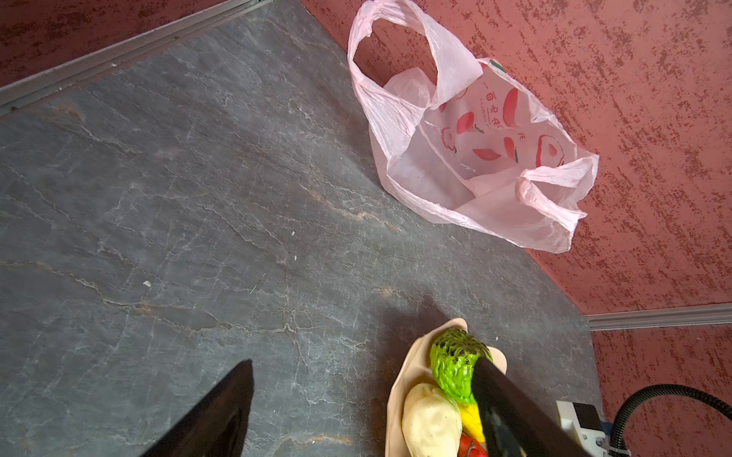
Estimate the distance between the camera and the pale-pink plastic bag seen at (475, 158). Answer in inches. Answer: 23.1 inches
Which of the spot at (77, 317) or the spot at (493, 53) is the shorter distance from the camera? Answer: the spot at (77, 317)
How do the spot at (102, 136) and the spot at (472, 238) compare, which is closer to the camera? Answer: the spot at (102, 136)
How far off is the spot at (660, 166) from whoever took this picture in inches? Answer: 18.5 inches
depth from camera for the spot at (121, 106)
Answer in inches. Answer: 10.1 inches
